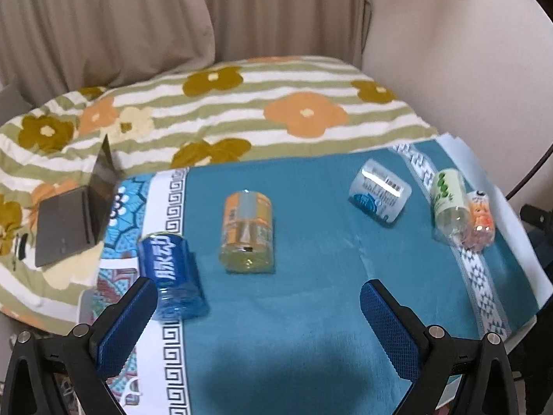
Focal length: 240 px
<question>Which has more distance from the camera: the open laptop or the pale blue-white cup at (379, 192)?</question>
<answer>The open laptop, I'd say.</answer>
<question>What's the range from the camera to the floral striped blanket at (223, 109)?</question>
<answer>I'd say 81.3 centimetres.</answer>
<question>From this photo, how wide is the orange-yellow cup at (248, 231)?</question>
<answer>That'd be about 5.7 centimetres.</answer>
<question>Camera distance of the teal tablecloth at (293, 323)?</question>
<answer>Close to 24.7 centimetres.</answer>
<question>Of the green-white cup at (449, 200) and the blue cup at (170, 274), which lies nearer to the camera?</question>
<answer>The blue cup is closer.</answer>
